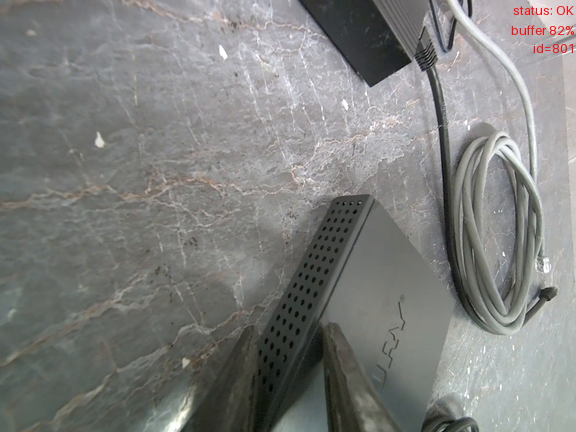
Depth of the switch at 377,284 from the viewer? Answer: The depth is 113 mm.
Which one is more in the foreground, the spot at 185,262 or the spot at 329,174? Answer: The spot at 185,262 is the nearer one.
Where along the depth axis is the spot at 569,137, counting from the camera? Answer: It's 507 mm away.
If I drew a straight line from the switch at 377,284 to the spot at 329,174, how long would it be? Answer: About 58 mm, straight-line.
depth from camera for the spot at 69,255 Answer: Around 76 mm.
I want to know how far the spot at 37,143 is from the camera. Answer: Depth: 72 mm.
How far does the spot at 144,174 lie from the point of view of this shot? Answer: 86 mm.
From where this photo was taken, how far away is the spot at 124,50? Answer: It's 82 mm away.
